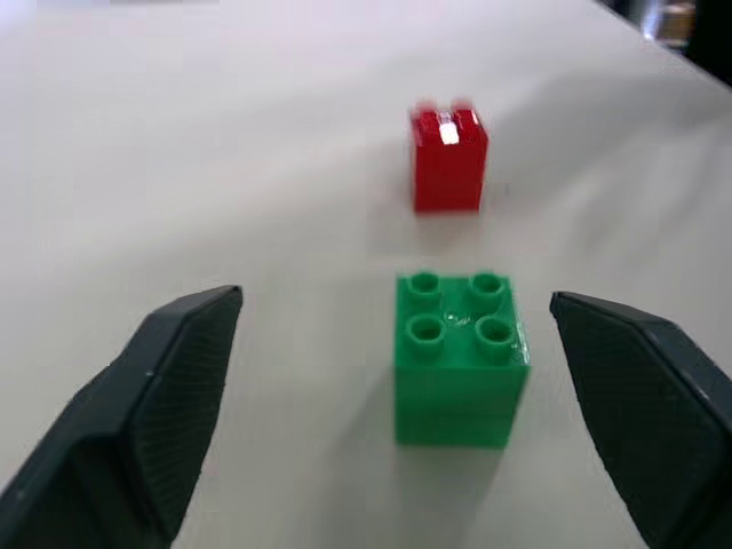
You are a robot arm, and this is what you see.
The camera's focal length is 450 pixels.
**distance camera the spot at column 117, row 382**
62 mm.

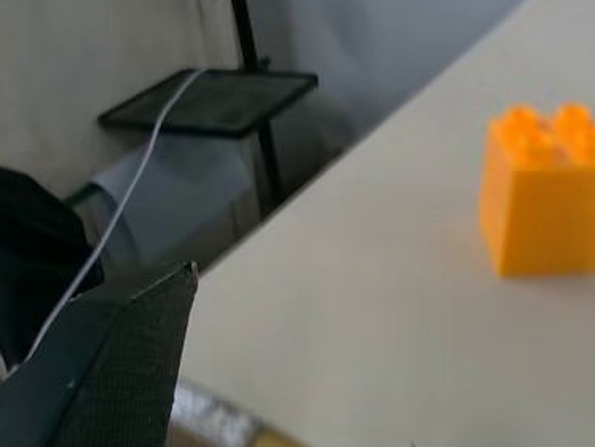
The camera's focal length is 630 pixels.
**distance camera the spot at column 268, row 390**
175 mm.

